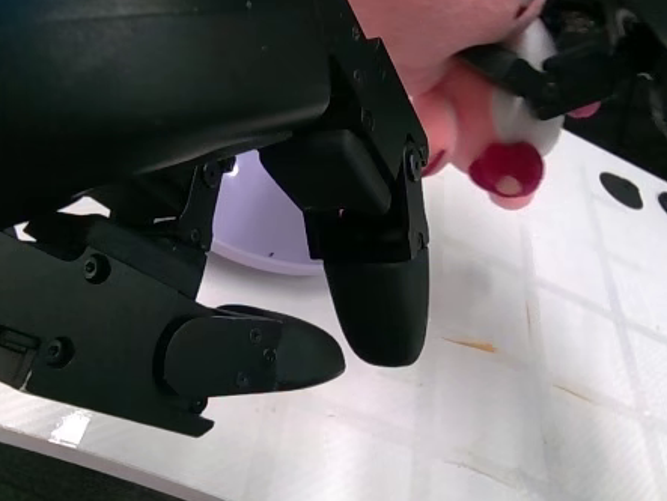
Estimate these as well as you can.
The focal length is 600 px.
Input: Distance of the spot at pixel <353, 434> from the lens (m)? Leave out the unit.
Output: 0.323
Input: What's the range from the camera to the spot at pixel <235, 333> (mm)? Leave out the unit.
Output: 109
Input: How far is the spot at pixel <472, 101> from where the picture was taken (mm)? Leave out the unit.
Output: 307
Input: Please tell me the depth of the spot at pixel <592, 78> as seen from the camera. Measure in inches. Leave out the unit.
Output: 11.1
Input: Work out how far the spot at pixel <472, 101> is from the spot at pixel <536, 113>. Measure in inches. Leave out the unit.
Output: 1.3
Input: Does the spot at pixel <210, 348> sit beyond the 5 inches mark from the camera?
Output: no
